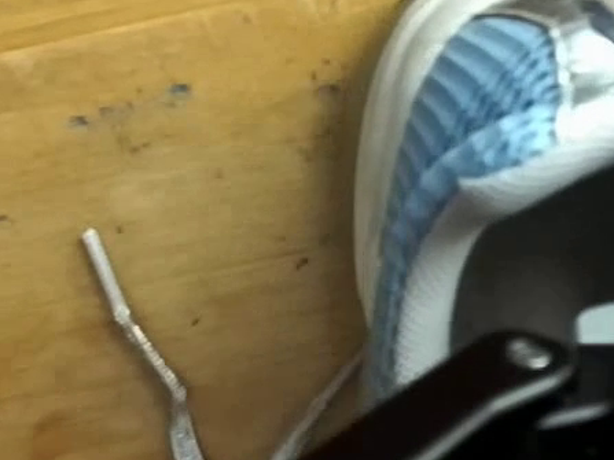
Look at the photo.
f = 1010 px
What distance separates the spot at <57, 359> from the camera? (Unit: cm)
26.6 cm.
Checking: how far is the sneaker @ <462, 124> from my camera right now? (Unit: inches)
6.6 in.
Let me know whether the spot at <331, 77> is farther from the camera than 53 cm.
No.
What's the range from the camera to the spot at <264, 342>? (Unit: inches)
10.5 in.
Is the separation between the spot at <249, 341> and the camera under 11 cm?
No.
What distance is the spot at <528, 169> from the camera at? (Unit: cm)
15.0 cm.
